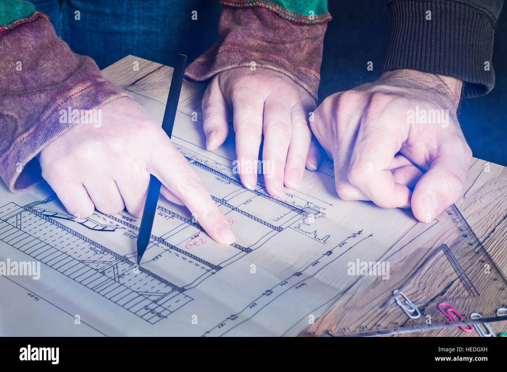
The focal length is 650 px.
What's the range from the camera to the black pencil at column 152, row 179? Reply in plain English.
The black pencil at column 152, row 179 sits 46.7 centimeters from the camera.

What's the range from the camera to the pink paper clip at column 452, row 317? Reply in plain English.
The pink paper clip at column 452, row 317 sits 39.2 centimeters from the camera.

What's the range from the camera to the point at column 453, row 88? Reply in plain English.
The point at column 453, row 88 sits 56.9 centimeters from the camera.

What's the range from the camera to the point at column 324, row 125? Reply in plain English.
The point at column 324, row 125 sits 52.2 centimeters from the camera.

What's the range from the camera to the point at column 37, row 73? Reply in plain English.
The point at column 37, row 73 sits 49.3 centimeters from the camera.

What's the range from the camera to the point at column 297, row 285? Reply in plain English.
The point at column 297, row 285 sits 41.0 centimeters from the camera.

